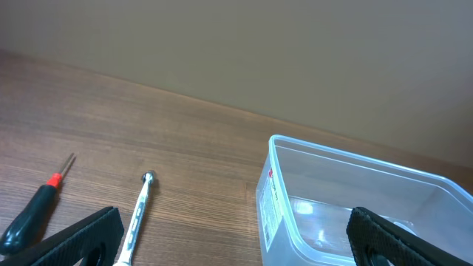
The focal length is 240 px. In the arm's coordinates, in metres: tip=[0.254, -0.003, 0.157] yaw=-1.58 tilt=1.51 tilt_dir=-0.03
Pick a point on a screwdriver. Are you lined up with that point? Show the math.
Screwdriver: pixel (20, 233)
Spot straight below the gripper: below the image
Gap right in the image ≈ -0.155 m
Gap up in the image ≈ 0.075 m
Image right, in the arm's axes = (cos(yaw), sin(yaw)) = (cos(-1.58), sin(-1.58)) = (-0.009, -1.000)
Image up, in the arm's axes = (-sin(yaw), cos(yaw)) = (1.000, -0.009)
Move = gap right × image right + gap up × image up = -0.155 × (-0.009, -1.000) + 0.075 × (1.000, -0.009) = (0.076, 0.154) m
Target = tip + move = (0.254, -0.003) + (0.076, 0.154) = (0.330, 0.151) m
Length of the move = √(0.076² + 0.154²) = 0.172 m
Lined up (within 0.02 m)? 0.172 ≥ 0.02, so no
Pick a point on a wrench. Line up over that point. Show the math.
Wrench: pixel (135, 227)
Spot straight below the gripper: below the image
Gap right in the image ≈ -0.064 m
Gap up in the image ≈ 0.104 m
Image right, in the arm's axes = (cos(yaw), sin(yaw)) = (cos(-1.58), sin(-1.58)) = (-0.009, -1.000)
Image up, in the arm's axes = (-sin(yaw), cos(yaw)) = (1.000, -0.009)
Move = gap right × image right + gap up × image up = -0.064 × (-0.009, -1.000) + 0.104 × (1.000, -0.009) = (0.105, 0.063) m
Target = tip + move = (0.254, -0.003) + (0.105, 0.063) = (0.359, 0.060) m
Length of the move = √(0.105² + 0.063²) = 0.122 m
Already lined up (within 0.02 m)? 0.122 ≥ 0.02, so no
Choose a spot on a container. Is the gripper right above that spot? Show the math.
Container: pixel (321, 180)
Spot straight below the gripper: below the image
Gap right in the image ≈ 0.174 m
Gap up in the image ≈ 0.222 m
Image right, in the arm's axes = (cos(yaw), sin(yaw)) = (cos(-1.58), sin(-1.58)) = (-0.009, -1.000)
Image up, in the arm's axes = (-sin(yaw), cos(yaw)) = (1.000, -0.009)
Move = gap right × image right + gap up × image up = 0.174 × (-0.009, -1.000) + 0.222 × (1.000, -0.009) = (0.220, -0.176) m
Target = tip + move = (0.254, -0.003) + (0.220, -0.176) = (0.474, -0.179) m
Length of the move = √(0.220² + (-0.176)²) = 0.282 m
Lined up (within 0.02 m)? 0.282 ≥ 0.02, so no
